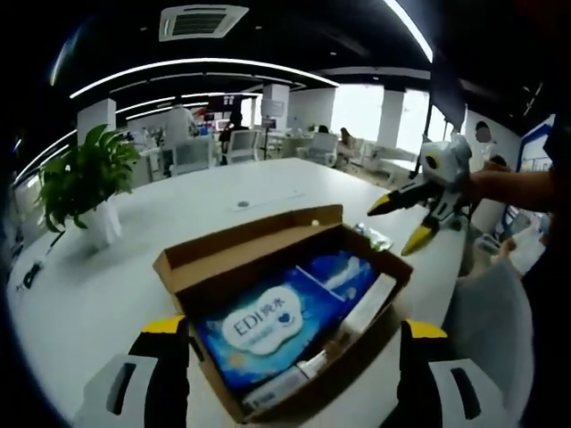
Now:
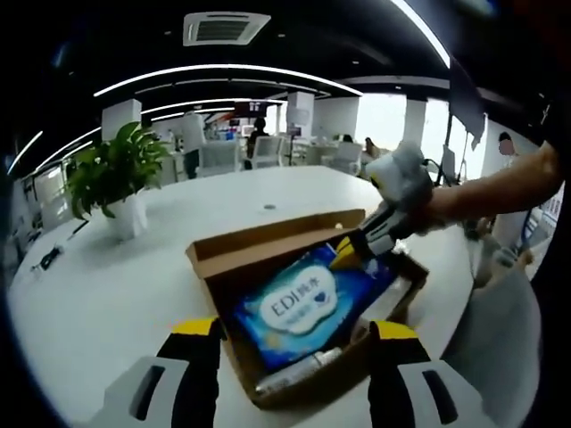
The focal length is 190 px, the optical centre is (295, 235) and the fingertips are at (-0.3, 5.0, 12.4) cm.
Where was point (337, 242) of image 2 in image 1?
[314, 242]
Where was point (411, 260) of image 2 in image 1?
[396, 257]
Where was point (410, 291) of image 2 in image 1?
[395, 290]
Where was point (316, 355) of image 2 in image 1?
[299, 366]
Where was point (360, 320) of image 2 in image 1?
[343, 326]
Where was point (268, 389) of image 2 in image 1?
[254, 403]
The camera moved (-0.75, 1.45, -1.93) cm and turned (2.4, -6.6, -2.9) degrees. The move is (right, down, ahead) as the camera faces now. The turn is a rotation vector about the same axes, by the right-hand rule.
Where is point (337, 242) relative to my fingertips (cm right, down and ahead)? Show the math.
In image 1: (314, 242)
Lens distortion: small
With the camera's turn undone = (314, 242) rotated by (-2.4, 6.6, 2.9) degrees = (336, 252)
Parallax in y = 252 - 242 = 10 px
Pixels from centre = 252 - 235 = 17 px
Depth = (focal length · move down - pixels from centre · move ahead) / parallax = (190 · 1.45 - 17 · (-1.93)) / 10 = (275.5 - (-32.81)) / 10 = 308.31 / 10 = 30.8 cm
Right of the camera ≈ 7.0 cm
Down from the camera ≈ 1.1 cm
Offset = (right, down, depth) - fingertips = (7.0, 1.1, 30.8) - (-0.3, 5.0, 12.4) = (7.3, -3.9, 18.4) cm
If I closed now, would that point be between the fingertips? no
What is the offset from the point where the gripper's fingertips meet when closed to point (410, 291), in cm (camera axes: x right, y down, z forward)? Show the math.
In image 1: (395, 290)
Lens distortion: significant, but it mostly cancels in the depth
With the camera's turn undone = (395, 290) rotated by (-2.4, 6.6, 2.9) degrees = (423, 309)
Parallax in y = 309 - 291 = 18 px
Pixels from centre = 309 - 235 = 74 px
Depth = (focal length · move down - pixels from centre · move ahead) / parallax = (190 · 1.45 - 74 · (-1.93)) / 18 = (275.5 - (-142.82)) / 18 = 418.32 / 18 = 23.2 cm
Right of the camera ≈ 16.9 cm
Down from the camera ≈ 8.2 cm
Offset = (right, down, depth) - fingertips = (16.9, 8.2, 23.2) - (-0.3, 5.0, 12.4) = (17.2, 3.2, 10.8) cm
If I closed now, would that point be between the fingertips? no
